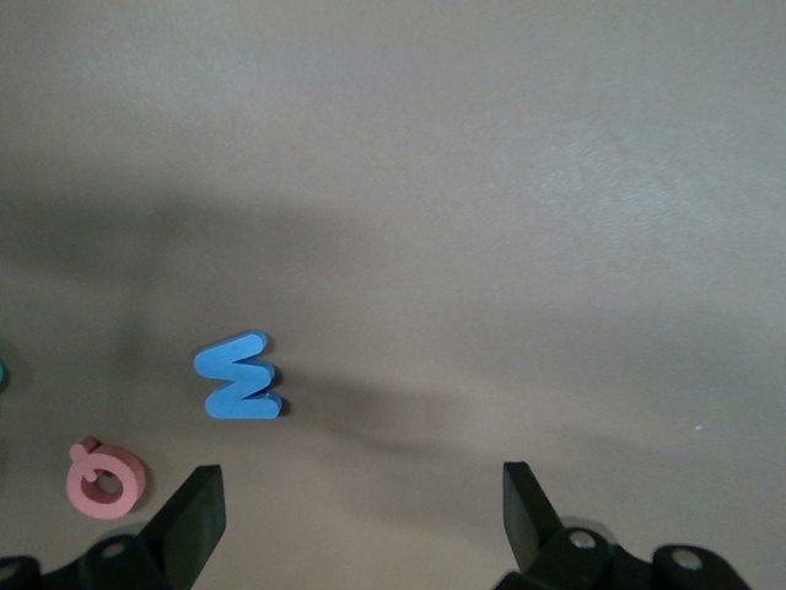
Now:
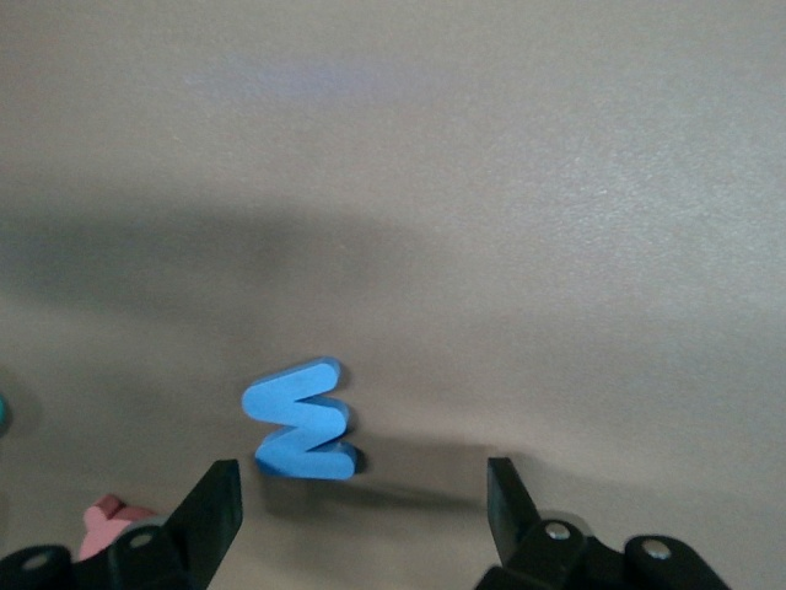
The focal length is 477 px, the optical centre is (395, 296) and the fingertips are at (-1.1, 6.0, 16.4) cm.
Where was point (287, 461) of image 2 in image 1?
[228, 407]
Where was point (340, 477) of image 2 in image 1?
[267, 417]
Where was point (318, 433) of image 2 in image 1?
[250, 385]
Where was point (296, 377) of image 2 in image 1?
[233, 345]
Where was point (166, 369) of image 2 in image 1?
[132, 340]
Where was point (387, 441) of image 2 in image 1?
[305, 391]
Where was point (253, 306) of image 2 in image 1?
[193, 287]
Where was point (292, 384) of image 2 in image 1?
[230, 349]
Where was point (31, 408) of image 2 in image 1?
[25, 371]
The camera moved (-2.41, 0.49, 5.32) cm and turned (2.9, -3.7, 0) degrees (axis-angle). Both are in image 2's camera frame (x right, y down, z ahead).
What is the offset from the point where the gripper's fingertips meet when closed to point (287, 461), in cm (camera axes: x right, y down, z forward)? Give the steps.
Match in image 1: (228, 407)
Lens distortion: small
With the camera's turn undone = (228, 407) rotated by (-2.9, 3.7, 0) degrees = (260, 430)
Disparity in y = 430 − 461 = -31 px
Pixels from centre = 430 − 296 = 134 px
Depth = (focal length × move down − pixels from centre × move ahead) ÷ disparity = (477 × 0.49 − 134 × 5.32) ÷ (-31) = (233.73 − 712.88) ÷ (-31) = -479.15 ÷ (-31) = 15.5 cm
Right of the camera = (x − centre x) × depth ÷ focal length = (287 − 395) × 15.5 ÷ 477 = -3.5 cm
Down from the camera = (y − centre y) × depth ÷ focal length = (461 − 296) × 15.5 ÷ 477 = 5.4 cm
Offset = (right, down, depth) − fingertips = (-3.5, 5.4, 15.5) − (-1.1, 6.0, 16.4) = (-2.4, -0.6, -0.9) cm
Is that point where the fingertips would close? maybe
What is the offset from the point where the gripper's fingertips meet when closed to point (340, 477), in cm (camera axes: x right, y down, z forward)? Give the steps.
Match in image 1: (267, 417)
Lens distortion: small
With the camera's turn undone = (267, 417) rotated by (-2.9, 3.7, 0) degrees = (298, 441)
Disparity in x = 298 − 340 = -42 px
Pixels from centre = 298 − 395 = -97 px
Depth = (focal length × move right − pixels from centre × move ahead) ÷ disparity = (477 × (-2.41) − (-97) × 5.32) ÷ (-42) = (-1149.57 − (-516.04)) ÷ (-42) = -633.53 ÷ (-42) = 15.1 cm
Right of the camera = (x − centre x) × depth ÷ focal length = (340 − 395) × 15.1 ÷ 477 = -1.7 cm
Down from the camera = (y − centre y) × depth ÷ focal length = (477 − 296) × 15.1 ÷ 477 = 5.7 cm
Offset = (right, down, depth) − fingertips = (-1.7, 5.7, 15.1) − (-1.1, 6.0, 16.4) = (-0.6, -0.3, -1.3) cm
Is that point where the fingertips would close? yes
